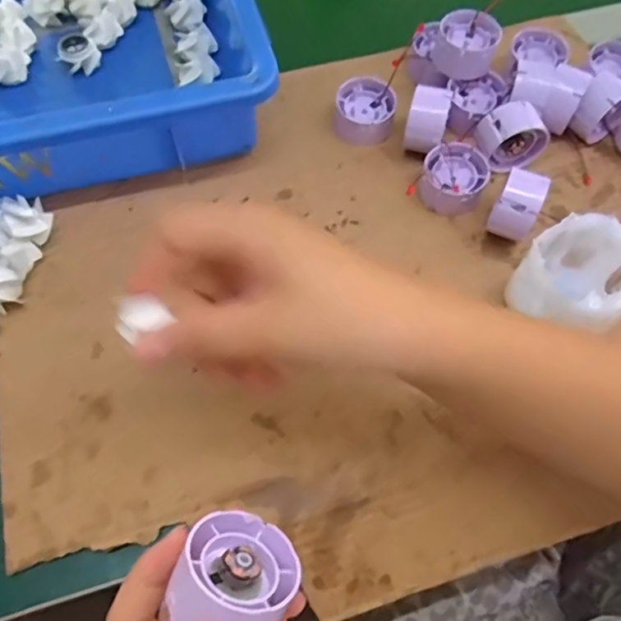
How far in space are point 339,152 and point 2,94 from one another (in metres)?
0.274

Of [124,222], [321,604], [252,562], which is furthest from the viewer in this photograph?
[124,222]

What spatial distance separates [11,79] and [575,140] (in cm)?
44.5

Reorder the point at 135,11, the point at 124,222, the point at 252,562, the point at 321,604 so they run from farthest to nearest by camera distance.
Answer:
the point at 135,11
the point at 124,222
the point at 321,604
the point at 252,562

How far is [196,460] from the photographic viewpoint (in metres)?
0.341

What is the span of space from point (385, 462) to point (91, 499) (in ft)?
0.566

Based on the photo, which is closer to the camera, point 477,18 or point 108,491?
point 108,491

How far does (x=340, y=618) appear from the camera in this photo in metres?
0.322

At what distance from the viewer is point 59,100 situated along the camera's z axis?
1.497 feet

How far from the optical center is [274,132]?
450mm

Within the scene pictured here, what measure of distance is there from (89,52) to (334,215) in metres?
0.240

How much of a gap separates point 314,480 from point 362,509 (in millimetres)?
33

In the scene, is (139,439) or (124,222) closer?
(139,439)

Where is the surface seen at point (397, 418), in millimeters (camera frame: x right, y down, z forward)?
(54, 67, 351)

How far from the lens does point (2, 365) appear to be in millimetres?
359

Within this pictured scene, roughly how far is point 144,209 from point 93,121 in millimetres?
77

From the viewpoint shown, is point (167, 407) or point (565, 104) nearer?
point (167, 407)

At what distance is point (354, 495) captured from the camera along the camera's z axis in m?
0.334

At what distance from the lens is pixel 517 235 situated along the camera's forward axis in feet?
1.260

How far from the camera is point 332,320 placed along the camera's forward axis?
226 mm

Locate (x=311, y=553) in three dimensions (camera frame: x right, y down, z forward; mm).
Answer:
(1, 139, 324)

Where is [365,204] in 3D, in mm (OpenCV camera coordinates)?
(41, -79, 422)

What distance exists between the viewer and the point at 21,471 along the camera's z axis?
333 mm
